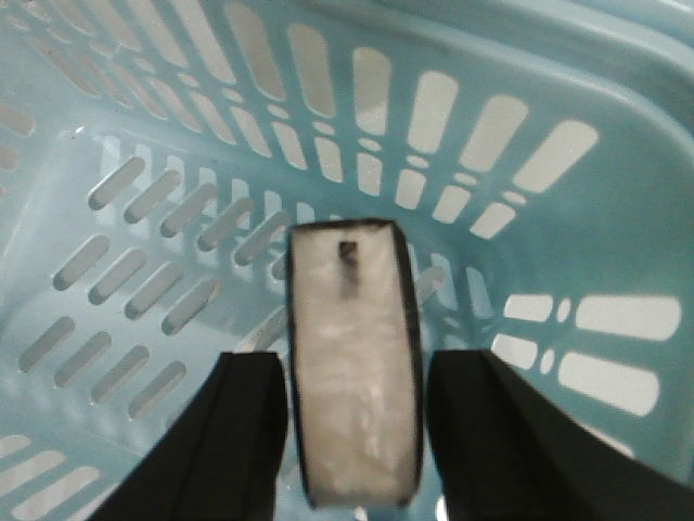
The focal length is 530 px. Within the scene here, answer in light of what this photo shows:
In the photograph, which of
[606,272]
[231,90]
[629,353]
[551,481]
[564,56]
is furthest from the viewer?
[231,90]

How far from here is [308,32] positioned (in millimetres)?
147

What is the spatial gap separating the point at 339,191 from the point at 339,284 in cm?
18.4

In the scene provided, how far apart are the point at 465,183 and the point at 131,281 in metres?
0.189

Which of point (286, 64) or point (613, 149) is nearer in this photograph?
point (613, 149)

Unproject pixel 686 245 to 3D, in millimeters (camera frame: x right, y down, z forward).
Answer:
(84, -1, 131)

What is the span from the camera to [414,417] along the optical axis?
3.67 inches

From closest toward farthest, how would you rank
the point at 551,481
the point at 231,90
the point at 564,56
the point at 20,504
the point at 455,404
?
the point at 551,481 < the point at 455,404 < the point at 564,56 < the point at 231,90 < the point at 20,504

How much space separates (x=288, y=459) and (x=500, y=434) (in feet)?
0.659

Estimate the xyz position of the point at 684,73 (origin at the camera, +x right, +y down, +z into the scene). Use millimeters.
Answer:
(70, -36, 110)

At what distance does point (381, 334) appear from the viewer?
97 millimetres

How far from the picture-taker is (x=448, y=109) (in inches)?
6.22

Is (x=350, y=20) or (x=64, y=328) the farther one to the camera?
(x=64, y=328)

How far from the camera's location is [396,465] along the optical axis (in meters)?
0.091

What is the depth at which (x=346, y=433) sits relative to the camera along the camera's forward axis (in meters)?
0.093

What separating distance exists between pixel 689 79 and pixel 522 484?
0.088 meters

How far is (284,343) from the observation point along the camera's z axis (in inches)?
11.07

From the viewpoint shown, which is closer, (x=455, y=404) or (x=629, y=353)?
(x=455, y=404)

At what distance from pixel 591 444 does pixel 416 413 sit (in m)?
0.028

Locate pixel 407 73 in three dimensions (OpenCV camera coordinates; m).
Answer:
(0.018, -0.048, 0.148)

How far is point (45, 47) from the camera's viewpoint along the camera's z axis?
9.28 inches

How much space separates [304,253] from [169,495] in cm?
4.6

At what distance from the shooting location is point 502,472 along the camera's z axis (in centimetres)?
7.9
